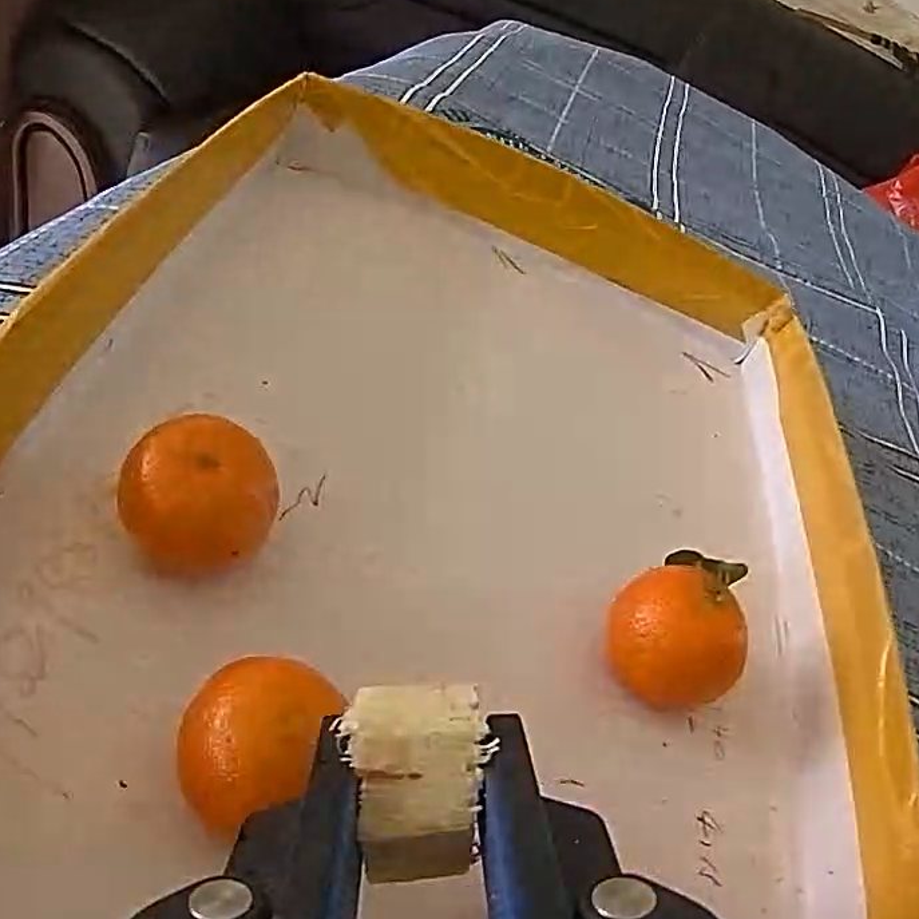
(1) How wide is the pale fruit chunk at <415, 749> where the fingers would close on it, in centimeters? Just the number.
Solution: 1.6
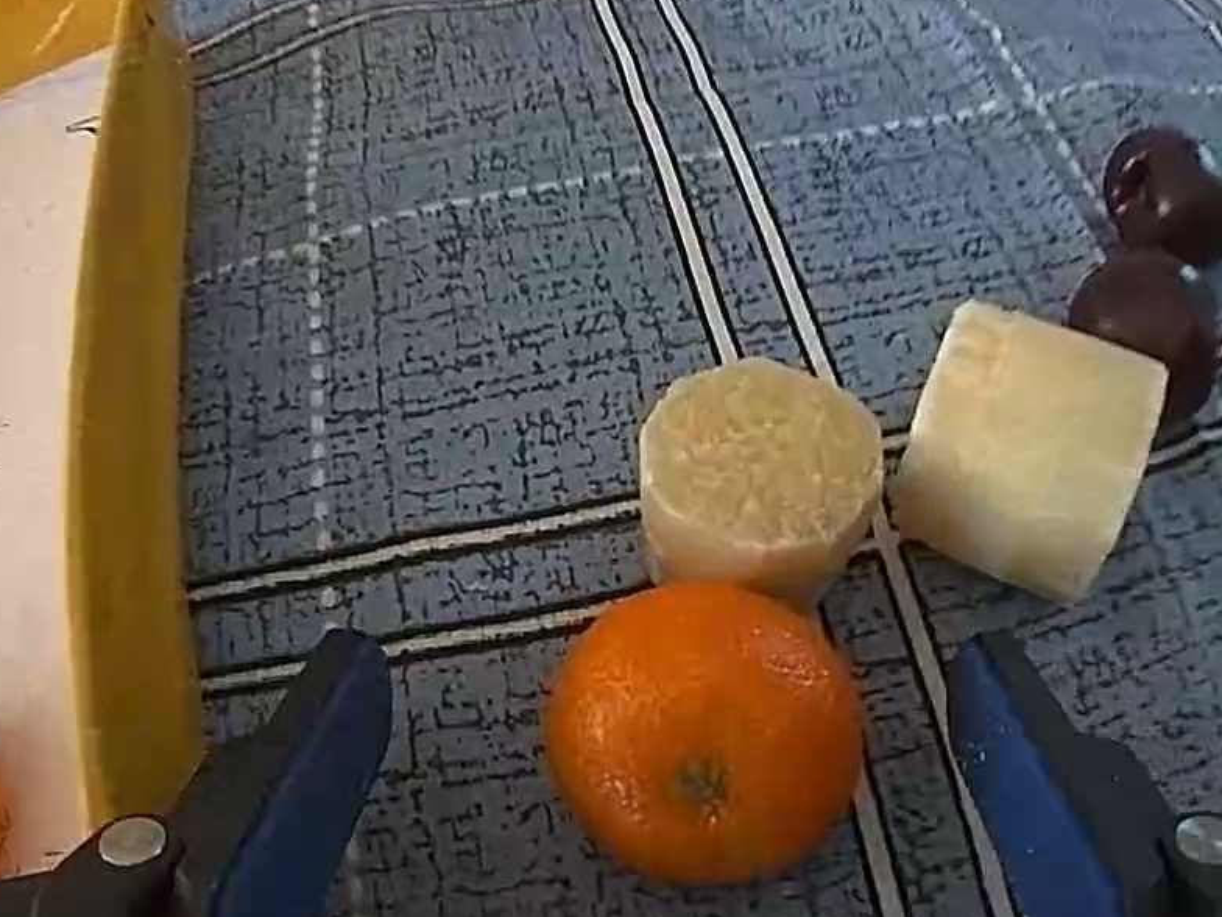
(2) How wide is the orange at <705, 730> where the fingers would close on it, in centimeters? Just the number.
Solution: 3.7
